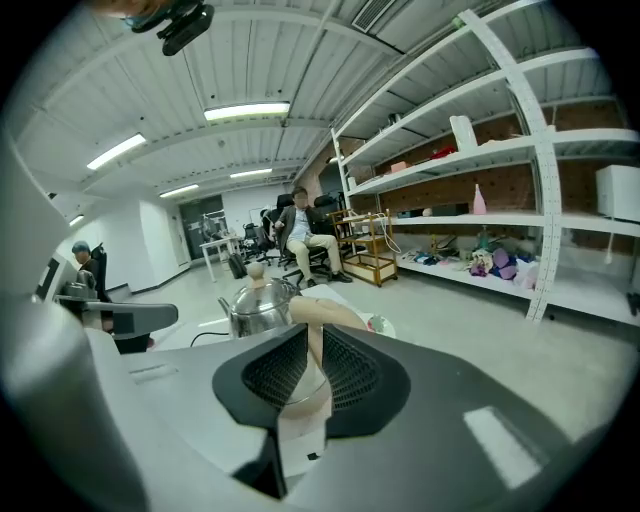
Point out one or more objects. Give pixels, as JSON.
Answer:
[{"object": "kettle", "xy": [258, 303]}]

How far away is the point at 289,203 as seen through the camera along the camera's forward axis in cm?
201.8

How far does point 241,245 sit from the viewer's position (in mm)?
4141

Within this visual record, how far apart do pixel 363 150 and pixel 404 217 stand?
33.16 inches

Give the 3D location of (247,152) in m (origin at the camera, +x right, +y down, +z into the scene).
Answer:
(-1.758, -2.508, 3.201)

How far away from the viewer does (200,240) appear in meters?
4.52

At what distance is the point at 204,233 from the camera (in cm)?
251.1

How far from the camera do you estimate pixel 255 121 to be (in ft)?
6.91

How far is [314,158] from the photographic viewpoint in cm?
372.7

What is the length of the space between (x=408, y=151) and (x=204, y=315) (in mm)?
3032

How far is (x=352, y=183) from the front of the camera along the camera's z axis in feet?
5.79

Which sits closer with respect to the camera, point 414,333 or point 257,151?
point 414,333

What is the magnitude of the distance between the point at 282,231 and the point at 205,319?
131.3 cm

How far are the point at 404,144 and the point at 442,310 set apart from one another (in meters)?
1.65

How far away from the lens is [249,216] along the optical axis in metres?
4.77

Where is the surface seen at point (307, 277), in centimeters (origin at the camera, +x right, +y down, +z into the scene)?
(-10.8, 26.5, 158.5)

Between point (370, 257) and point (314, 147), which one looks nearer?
point (370, 257)

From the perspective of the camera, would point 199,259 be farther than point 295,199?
Yes
